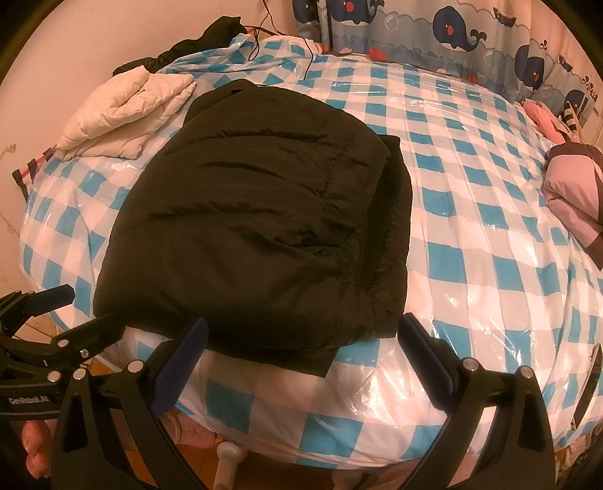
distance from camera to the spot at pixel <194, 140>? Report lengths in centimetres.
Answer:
20.2
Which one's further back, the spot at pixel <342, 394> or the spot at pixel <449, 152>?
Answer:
spot at pixel <449, 152>
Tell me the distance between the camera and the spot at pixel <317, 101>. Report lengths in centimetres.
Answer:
24.4
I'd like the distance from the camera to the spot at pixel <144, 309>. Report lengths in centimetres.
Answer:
13.0
